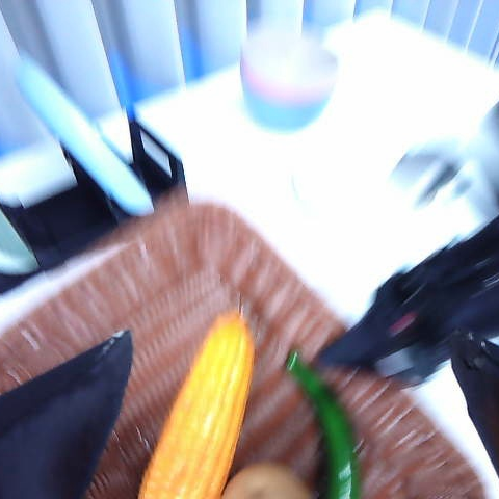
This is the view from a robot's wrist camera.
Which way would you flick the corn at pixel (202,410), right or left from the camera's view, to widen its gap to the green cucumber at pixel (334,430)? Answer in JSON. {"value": "left"}
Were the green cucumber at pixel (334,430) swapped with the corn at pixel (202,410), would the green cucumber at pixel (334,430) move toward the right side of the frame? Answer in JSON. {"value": "no"}
